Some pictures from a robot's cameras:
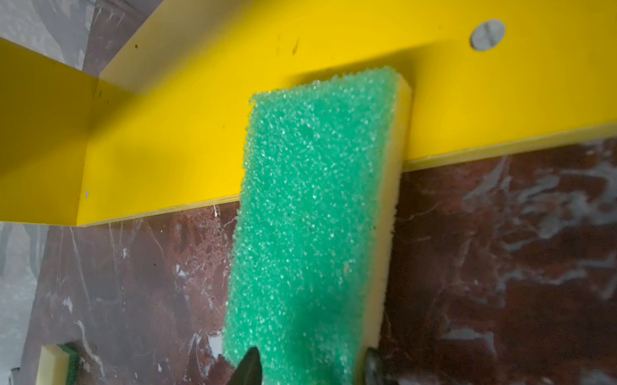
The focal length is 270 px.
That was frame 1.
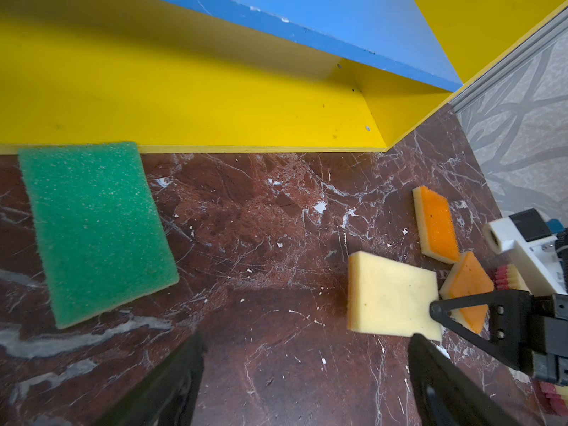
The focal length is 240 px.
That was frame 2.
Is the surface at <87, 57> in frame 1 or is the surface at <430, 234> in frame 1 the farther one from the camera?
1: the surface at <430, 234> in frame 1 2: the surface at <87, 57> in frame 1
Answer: 2
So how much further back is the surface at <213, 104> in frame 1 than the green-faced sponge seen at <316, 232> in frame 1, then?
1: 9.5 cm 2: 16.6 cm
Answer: 1
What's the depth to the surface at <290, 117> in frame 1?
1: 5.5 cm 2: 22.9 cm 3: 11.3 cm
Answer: 3
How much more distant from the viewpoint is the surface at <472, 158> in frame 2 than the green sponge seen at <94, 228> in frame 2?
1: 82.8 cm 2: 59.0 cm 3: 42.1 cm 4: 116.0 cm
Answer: 3
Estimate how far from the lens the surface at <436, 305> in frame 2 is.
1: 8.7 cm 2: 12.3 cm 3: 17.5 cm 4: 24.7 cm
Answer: 4
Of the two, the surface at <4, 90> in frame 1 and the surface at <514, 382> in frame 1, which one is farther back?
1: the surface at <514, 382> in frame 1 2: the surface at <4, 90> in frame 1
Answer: 2
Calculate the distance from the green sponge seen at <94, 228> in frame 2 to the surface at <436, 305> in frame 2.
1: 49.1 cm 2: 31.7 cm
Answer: 2
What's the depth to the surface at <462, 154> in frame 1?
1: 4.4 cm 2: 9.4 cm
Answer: 2
